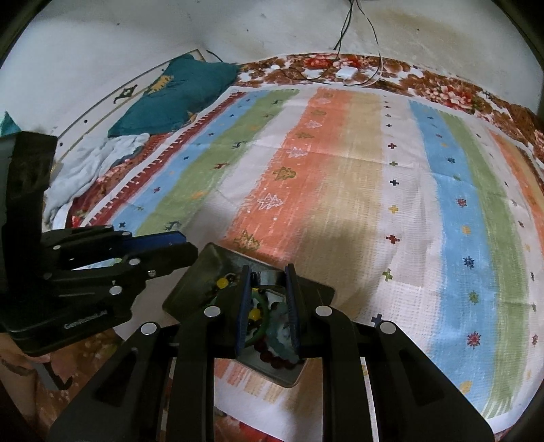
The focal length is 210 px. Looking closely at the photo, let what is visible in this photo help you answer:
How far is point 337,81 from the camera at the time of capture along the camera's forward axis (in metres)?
0.657

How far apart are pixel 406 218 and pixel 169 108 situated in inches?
31.31

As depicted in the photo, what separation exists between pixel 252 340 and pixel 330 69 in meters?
1.004

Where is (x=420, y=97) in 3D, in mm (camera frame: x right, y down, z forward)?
(542, -457, 512)

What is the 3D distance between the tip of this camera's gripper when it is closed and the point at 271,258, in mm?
140

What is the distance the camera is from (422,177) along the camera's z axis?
0.983 ft

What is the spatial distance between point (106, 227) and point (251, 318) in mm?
178

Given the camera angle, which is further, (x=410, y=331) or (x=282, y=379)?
(x=410, y=331)

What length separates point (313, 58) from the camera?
0.781m

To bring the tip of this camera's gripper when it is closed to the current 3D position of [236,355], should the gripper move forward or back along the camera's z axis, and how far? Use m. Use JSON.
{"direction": "back", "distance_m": 0.063}

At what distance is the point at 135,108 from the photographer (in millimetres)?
646

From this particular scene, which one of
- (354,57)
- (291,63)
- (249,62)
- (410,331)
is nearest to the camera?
(410,331)

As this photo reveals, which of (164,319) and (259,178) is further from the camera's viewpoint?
(259,178)

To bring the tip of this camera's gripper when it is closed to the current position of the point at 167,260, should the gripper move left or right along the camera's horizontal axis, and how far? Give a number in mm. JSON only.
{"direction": "left", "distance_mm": 68}

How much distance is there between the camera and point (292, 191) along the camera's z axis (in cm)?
33.6

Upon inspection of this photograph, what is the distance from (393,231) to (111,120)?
3.486ft

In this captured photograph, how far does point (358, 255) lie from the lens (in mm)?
246

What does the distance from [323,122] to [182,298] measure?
1.572ft

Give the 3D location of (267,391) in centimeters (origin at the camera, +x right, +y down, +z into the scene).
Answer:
(-0.4, 17.3, 16.4)

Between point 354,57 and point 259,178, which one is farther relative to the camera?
point 354,57

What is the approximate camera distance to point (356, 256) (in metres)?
0.246

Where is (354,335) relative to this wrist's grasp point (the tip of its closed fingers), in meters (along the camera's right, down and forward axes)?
(0.030, 0.006, -0.063)

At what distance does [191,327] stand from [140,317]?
9.65 inches

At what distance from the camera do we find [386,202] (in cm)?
28.7

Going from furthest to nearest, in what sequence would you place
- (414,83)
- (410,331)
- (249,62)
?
(249,62) → (414,83) → (410,331)

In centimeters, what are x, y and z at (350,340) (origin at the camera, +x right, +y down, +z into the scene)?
(2.9, 4.3, 6.3)

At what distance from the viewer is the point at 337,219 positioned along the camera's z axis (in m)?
0.287
